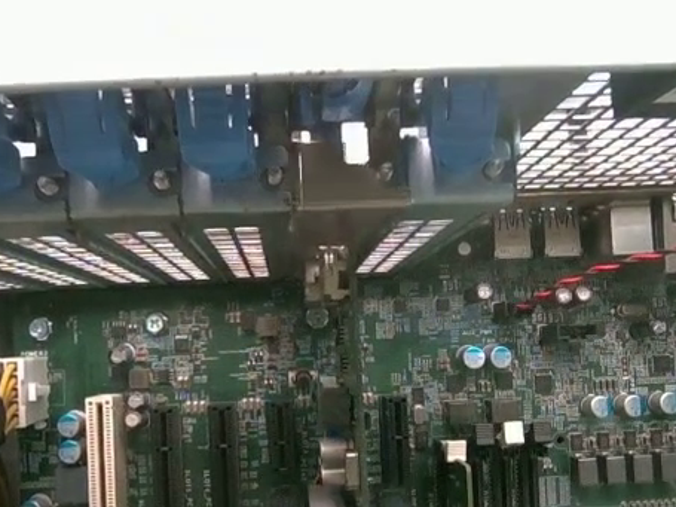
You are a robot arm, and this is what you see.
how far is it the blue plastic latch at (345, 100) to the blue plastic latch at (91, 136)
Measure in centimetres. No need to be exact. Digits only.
4
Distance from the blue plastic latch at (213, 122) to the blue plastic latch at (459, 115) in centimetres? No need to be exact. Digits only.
4
